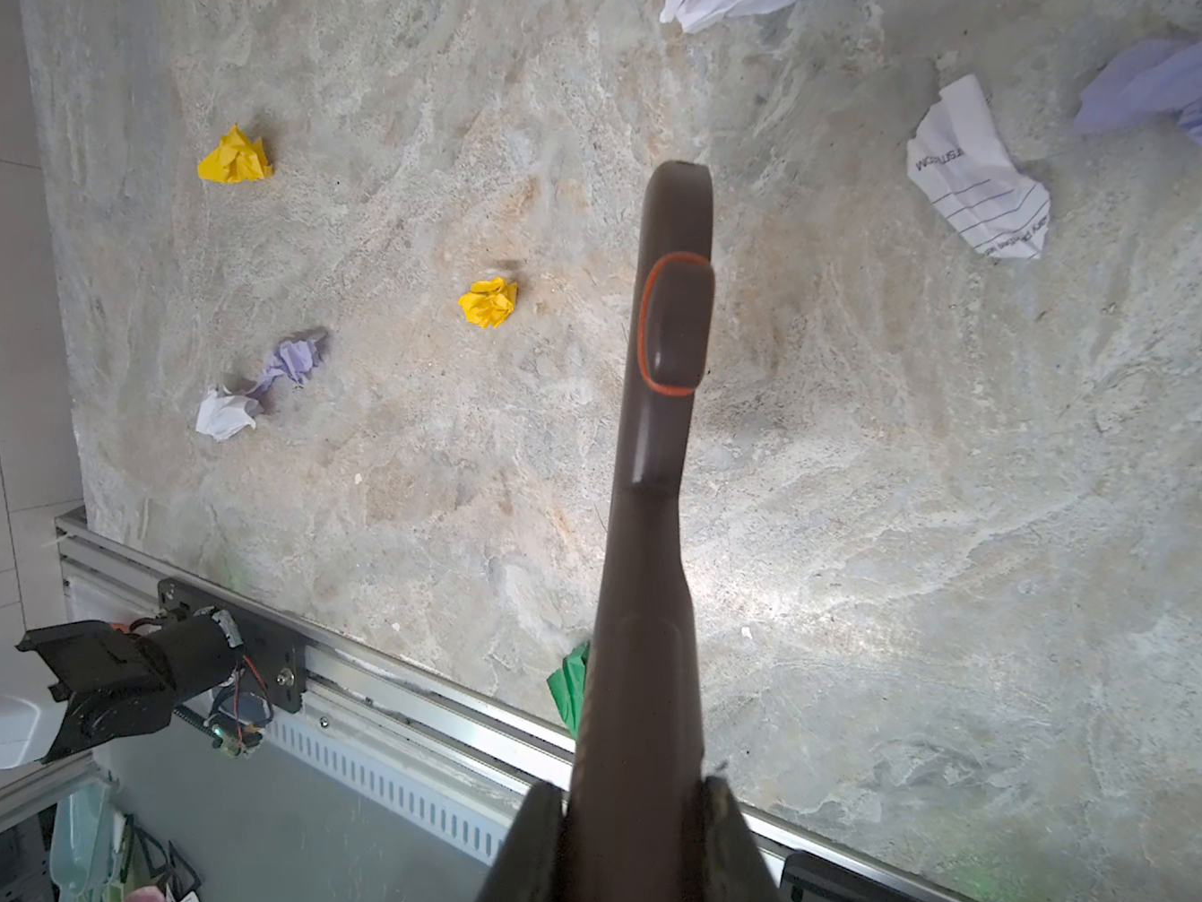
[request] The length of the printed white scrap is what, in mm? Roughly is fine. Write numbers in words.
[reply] seventy-three millimetres
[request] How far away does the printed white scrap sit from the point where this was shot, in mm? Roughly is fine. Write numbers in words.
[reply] two hundred forty-nine millimetres
